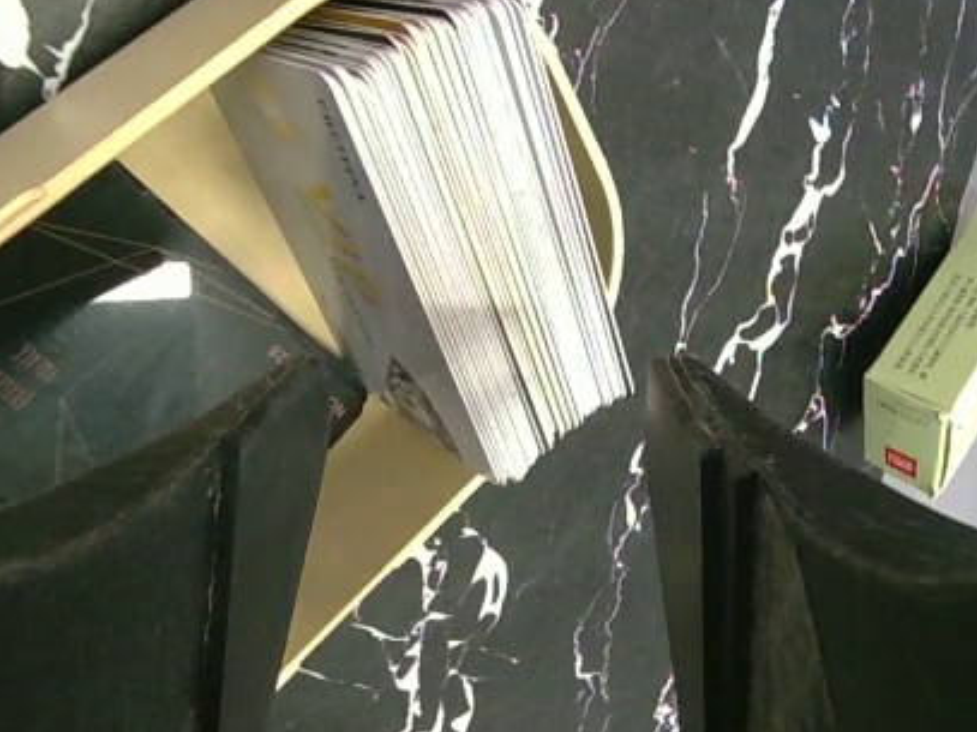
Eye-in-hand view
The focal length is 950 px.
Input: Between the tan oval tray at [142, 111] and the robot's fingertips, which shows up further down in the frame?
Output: the robot's fingertips
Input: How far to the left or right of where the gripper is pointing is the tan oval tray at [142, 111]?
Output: left 4.7 cm
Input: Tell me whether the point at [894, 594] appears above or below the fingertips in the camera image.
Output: below
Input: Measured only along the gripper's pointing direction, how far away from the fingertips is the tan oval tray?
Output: 1.9 cm
